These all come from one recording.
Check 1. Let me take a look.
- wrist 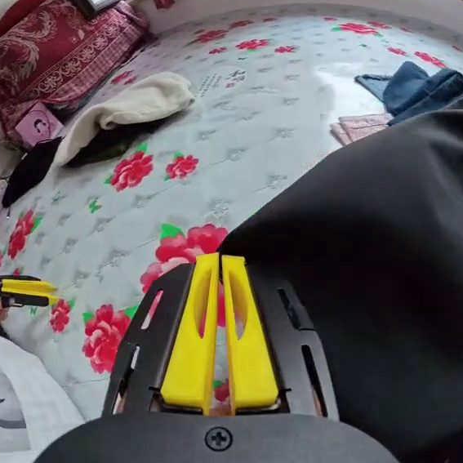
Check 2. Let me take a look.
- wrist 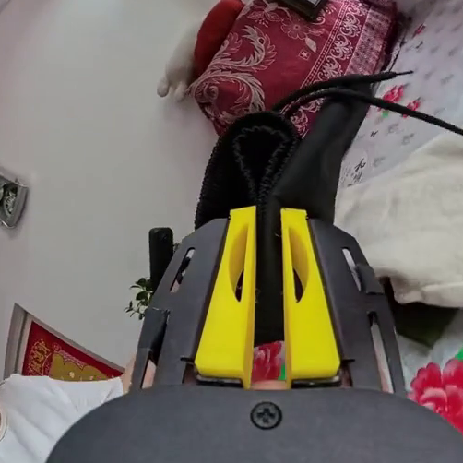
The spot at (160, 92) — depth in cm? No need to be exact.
101 cm.
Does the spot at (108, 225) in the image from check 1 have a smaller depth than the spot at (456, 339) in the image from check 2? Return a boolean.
False
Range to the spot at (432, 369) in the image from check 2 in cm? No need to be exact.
26 cm.
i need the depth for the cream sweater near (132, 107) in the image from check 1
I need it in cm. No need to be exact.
48 cm.
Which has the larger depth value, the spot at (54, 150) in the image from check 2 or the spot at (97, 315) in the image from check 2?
The spot at (97, 315) in the image from check 2.
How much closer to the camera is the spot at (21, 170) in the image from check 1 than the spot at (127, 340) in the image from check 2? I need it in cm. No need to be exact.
66 cm.
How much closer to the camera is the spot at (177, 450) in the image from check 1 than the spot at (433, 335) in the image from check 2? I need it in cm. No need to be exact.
24 cm.
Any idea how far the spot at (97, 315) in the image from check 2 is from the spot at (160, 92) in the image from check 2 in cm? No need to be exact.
117 cm.
